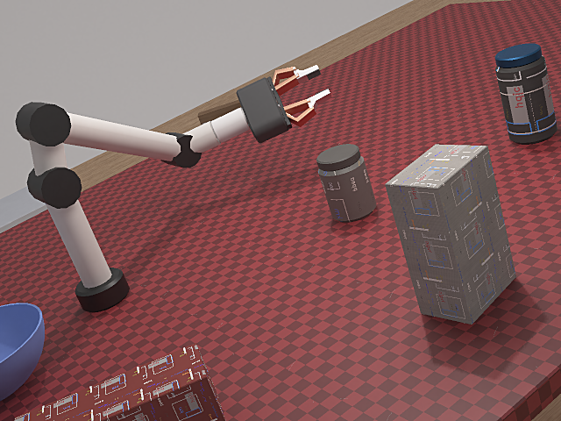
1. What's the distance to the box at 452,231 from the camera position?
80.5 cm.
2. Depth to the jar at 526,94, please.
117.2 cm.
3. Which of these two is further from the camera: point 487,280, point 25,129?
Point 25,129.
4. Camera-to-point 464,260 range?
82.4 cm.
